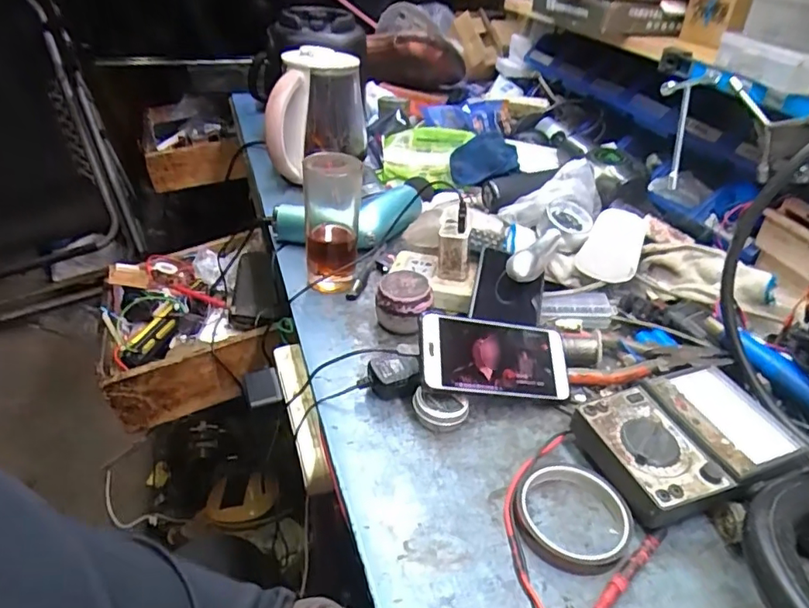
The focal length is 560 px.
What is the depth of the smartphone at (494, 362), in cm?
54.0
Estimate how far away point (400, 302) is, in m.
0.59
